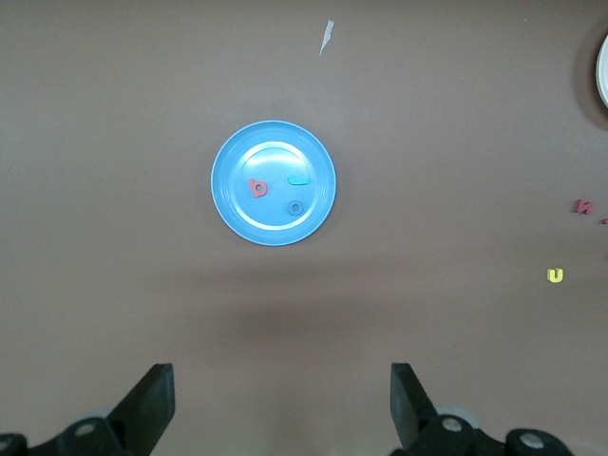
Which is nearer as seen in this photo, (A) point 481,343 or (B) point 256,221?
(B) point 256,221

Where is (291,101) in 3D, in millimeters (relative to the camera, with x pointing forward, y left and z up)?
(589, 25, 210)

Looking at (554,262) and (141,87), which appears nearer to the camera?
(141,87)

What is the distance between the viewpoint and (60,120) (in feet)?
1.898

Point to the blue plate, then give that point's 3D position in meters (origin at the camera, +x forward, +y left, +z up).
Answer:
(257, 215), at (0.603, 0.080, 0.028)

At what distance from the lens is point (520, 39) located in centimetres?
58.9

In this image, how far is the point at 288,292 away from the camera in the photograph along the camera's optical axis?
63.1 cm

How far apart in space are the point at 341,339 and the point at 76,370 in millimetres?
465

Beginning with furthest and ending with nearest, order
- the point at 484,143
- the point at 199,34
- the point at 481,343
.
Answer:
1. the point at 481,343
2. the point at 484,143
3. the point at 199,34

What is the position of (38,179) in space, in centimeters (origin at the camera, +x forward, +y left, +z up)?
(58.9, 43.4, 8.6)

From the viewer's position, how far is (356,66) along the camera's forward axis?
23.04 inches

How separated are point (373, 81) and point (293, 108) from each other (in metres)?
0.137

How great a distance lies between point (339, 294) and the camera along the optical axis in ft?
2.081

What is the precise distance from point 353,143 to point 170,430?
59.9 centimetres

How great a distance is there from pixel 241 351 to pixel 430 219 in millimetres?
398

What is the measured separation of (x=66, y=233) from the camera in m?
0.603

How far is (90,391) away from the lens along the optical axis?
0.642 metres

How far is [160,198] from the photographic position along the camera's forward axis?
0.601 m
